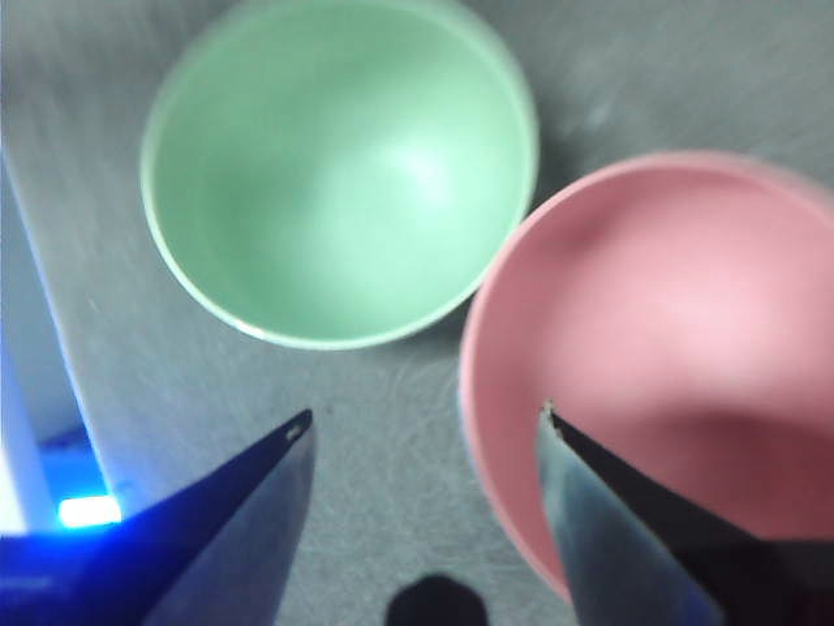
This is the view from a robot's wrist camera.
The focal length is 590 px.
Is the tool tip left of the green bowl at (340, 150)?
No.
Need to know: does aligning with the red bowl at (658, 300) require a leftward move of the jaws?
No.
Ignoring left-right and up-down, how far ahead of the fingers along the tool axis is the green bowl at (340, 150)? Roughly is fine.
19 centimetres.
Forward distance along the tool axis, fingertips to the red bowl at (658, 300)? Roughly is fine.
12 centimetres.
